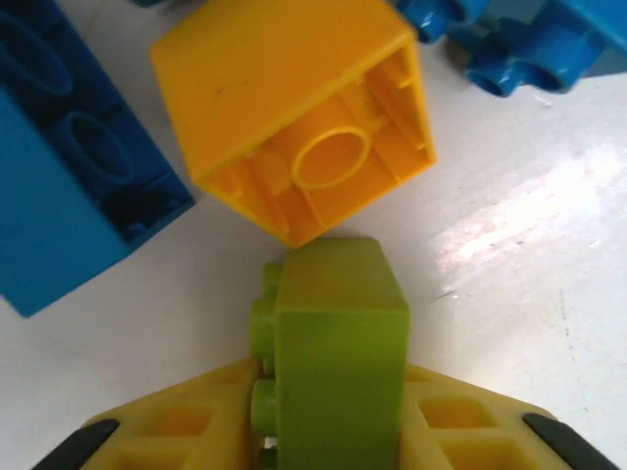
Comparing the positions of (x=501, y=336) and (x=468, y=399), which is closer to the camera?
(x=468, y=399)

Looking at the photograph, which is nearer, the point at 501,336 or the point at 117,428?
the point at 117,428

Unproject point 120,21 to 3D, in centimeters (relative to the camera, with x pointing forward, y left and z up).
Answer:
(6.9, 3.5, 3.9)

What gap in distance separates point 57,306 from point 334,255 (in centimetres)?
6.5

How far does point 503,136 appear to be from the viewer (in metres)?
0.076

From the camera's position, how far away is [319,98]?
4.7cm

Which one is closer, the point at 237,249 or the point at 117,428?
the point at 117,428

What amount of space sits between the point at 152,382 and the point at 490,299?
0.271 ft

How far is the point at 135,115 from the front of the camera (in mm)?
74

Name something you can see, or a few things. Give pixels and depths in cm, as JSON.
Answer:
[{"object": "lime green brick", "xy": [338, 343], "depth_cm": 5.5}]

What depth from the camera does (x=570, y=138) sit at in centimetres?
7.6

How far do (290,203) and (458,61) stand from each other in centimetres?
4.1

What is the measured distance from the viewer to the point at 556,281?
86 millimetres

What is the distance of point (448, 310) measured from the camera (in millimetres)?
88

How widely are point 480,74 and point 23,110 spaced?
0.065 m

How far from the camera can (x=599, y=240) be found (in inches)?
3.26

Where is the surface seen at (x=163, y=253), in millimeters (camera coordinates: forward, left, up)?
(83, 33, -4)

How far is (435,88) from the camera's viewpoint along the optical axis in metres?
0.073
